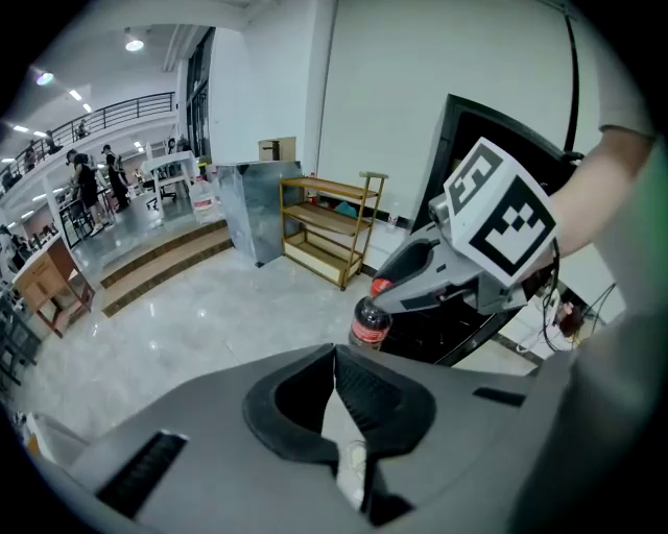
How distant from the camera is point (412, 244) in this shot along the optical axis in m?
0.18

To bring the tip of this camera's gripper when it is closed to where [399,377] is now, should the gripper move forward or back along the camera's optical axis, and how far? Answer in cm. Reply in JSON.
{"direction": "back", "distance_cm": 4.9}

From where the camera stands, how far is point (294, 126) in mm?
1050

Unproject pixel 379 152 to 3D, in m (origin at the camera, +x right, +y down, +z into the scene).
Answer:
(0.336, -0.829, 0.980)

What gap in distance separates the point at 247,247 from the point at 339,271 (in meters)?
0.83

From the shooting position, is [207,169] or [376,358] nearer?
[376,358]

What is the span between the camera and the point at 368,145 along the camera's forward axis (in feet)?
3.25

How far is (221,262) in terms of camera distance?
1324mm

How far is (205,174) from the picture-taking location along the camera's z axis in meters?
2.18

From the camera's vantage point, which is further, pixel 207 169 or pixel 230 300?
pixel 207 169

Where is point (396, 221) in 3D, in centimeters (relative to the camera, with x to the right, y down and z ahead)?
(48.5, -34.5, 114.5)

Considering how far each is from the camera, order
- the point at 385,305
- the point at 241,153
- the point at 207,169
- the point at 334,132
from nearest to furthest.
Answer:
the point at 385,305 < the point at 334,132 < the point at 241,153 < the point at 207,169

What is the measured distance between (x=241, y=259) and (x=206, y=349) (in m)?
0.89

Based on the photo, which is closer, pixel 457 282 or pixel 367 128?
pixel 457 282

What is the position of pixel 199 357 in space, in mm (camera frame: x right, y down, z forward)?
(-753, 516, 658)

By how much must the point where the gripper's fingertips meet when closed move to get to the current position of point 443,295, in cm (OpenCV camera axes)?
(9.8, -2.5, 2.4)

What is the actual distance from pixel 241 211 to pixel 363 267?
1068 mm

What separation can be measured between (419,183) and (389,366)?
120.8 cm

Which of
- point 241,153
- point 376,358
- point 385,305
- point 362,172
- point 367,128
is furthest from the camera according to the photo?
point 241,153

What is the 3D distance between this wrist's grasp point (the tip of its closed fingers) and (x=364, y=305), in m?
0.10

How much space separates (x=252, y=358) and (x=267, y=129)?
193.9 cm

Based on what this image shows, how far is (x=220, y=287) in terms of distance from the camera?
108.5 cm

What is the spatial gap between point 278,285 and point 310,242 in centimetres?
59.6

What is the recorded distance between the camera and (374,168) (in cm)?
105.7

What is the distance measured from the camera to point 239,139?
1.52m

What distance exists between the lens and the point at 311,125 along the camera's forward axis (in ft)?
3.39

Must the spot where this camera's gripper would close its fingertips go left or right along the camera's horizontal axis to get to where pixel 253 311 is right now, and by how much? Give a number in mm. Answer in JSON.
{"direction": "left", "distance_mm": 539}
